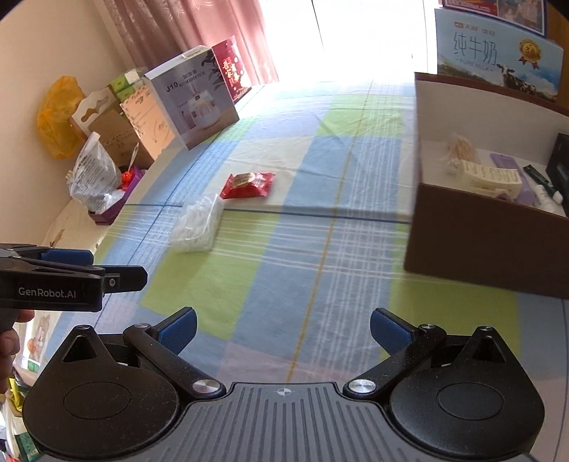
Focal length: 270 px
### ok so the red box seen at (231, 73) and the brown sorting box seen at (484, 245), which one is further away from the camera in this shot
The red box.

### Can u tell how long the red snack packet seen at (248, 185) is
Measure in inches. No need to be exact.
3 in.

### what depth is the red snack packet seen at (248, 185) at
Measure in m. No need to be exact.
0.36 m.

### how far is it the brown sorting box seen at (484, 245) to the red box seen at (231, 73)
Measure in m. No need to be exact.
0.64 m.

